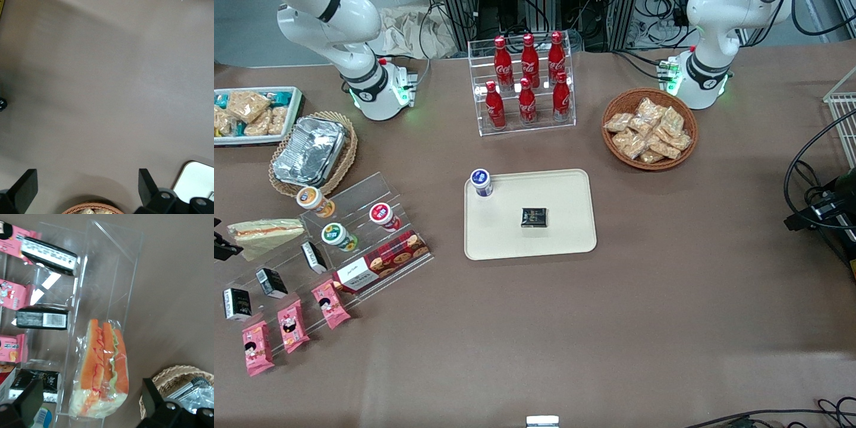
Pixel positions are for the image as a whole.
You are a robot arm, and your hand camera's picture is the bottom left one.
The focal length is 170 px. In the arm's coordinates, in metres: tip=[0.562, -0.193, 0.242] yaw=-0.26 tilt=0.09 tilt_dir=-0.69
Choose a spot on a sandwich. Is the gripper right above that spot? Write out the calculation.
Sandwich: at (102, 368)
Going straight down, the gripper lands at: (94, 374)
Error right in the picture ≈ 0.008 m
Error up in the picture ≈ 0.001 m
Picture right, in the arm's axes = (cos(yaw), sin(yaw)) = (cos(-0.26), sin(-0.26)) = (0.966, -0.257)
Picture up, in the arm's axes = (-sin(yaw), cos(yaw)) = (0.257, 0.966)
Move = error right * picture right + error up * picture up = 0.008 * (0.966, -0.257) + 0.001 * (0.257, 0.966) = (0.008, -0.001) m
Goal = tip + move = (0.562, -0.193) + (0.008, -0.001) = (0.570, -0.194) m
Length of the move = sqrt(0.008^2 + (-0.001)^2) = 0.008 m
Lined up (within 0.02 m)? 0.008 < 0.02, so yes
